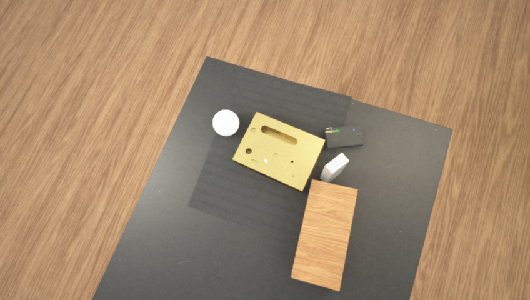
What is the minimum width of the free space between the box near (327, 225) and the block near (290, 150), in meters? 0.010
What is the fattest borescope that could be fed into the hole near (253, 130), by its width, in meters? 0.014
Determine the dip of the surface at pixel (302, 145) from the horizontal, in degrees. 0
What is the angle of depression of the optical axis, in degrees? 74
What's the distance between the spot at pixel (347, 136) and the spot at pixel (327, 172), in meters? 0.166
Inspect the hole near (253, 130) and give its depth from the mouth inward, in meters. 0.006
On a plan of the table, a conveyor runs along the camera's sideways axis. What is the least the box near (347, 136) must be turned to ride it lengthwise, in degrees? 4
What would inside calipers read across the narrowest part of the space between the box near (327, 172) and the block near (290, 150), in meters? 0.024
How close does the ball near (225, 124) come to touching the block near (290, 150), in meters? 0.029
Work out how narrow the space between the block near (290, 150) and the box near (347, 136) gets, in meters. 0.007
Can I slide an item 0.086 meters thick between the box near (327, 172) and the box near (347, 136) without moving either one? No.
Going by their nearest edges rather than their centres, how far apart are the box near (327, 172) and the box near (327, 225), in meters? 0.005
